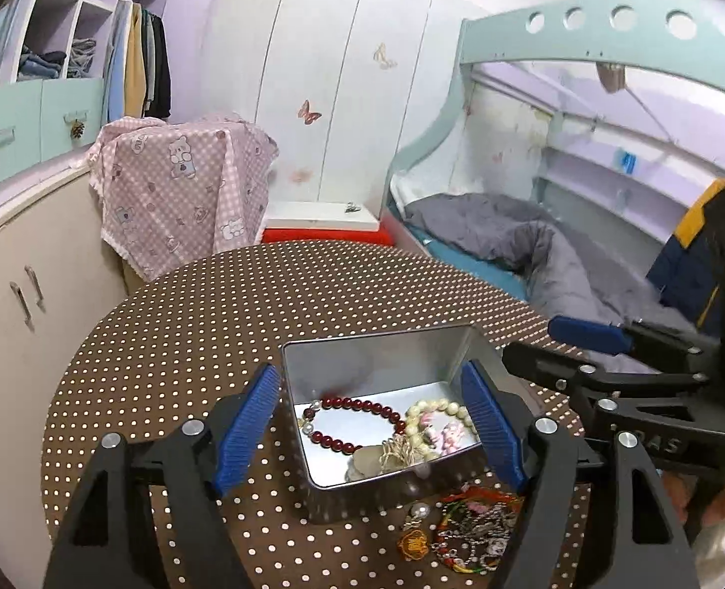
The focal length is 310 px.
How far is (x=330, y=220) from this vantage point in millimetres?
1420

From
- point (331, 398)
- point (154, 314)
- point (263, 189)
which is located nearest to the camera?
point (331, 398)

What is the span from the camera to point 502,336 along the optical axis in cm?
33.0

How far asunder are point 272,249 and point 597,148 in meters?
1.964

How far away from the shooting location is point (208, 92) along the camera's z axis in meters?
1.144

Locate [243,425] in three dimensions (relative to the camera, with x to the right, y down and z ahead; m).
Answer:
(-0.034, 0.038, 0.079)

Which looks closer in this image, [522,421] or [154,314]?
[522,421]

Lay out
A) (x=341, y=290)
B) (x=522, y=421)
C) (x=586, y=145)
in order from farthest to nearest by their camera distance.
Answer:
(x=586, y=145), (x=341, y=290), (x=522, y=421)

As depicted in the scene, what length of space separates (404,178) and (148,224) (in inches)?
51.08

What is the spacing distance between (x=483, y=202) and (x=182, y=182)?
53.49 inches

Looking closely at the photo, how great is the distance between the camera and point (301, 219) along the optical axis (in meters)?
1.393

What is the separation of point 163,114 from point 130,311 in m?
1.266

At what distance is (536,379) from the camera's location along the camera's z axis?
0.413ft

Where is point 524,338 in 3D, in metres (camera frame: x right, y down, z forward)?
(0.194, 0.053, 0.334)

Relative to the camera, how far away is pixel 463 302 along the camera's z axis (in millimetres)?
378

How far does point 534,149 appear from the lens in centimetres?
171.4

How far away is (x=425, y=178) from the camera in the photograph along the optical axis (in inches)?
66.59

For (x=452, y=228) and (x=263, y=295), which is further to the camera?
(x=452, y=228)

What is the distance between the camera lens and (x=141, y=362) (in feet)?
0.685

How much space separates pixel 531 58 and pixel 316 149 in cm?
114.3

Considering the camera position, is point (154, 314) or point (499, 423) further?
point (154, 314)

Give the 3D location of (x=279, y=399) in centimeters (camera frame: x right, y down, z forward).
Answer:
(-6.2, 7.9, 21.7)

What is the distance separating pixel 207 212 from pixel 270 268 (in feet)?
2.007
